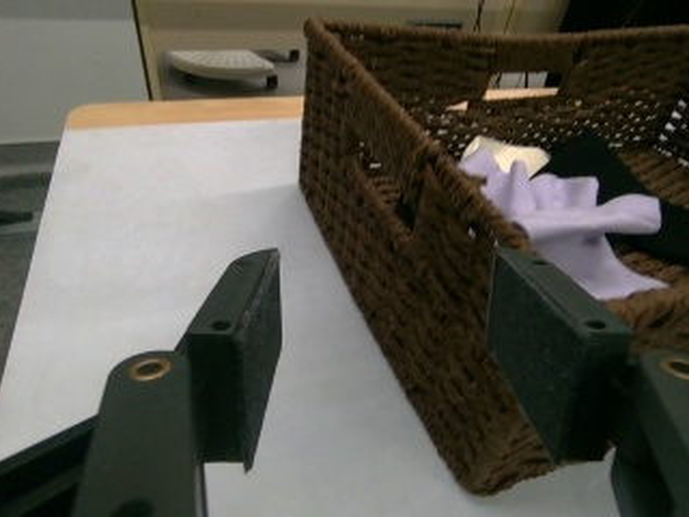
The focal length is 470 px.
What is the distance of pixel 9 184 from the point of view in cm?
124.3

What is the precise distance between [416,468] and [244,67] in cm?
192.6

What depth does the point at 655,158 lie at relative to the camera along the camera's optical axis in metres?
0.46

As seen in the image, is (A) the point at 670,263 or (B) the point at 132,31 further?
(B) the point at 132,31

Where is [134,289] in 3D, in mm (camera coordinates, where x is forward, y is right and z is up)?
(275, -125, -19)

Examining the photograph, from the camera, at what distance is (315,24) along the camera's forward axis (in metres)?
0.28

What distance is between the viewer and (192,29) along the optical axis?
4.507ft

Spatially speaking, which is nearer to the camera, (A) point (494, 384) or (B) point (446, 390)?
(A) point (494, 384)

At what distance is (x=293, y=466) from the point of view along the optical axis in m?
0.21

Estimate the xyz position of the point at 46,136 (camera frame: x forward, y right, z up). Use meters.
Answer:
(1.310, -0.855, 0.349)

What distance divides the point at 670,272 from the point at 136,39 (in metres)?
1.35

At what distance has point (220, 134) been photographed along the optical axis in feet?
1.39

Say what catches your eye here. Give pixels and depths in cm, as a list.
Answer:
- cloths (573, 216): 29.0 cm

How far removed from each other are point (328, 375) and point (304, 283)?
0.228 feet

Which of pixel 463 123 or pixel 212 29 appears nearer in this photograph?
pixel 463 123

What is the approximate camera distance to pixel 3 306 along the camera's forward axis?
3.057ft

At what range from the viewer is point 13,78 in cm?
119.7
